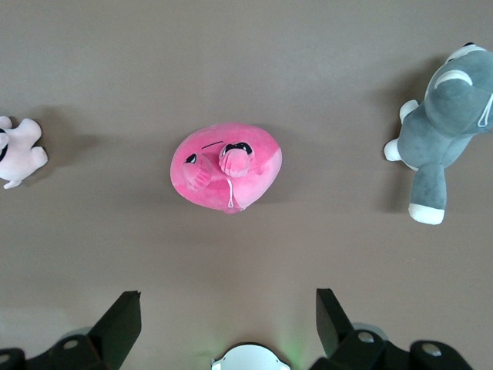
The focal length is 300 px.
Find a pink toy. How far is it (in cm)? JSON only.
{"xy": [226, 163], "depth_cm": 39.5}
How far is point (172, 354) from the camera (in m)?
0.728
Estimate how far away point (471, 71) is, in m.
0.385
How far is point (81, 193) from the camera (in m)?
0.621
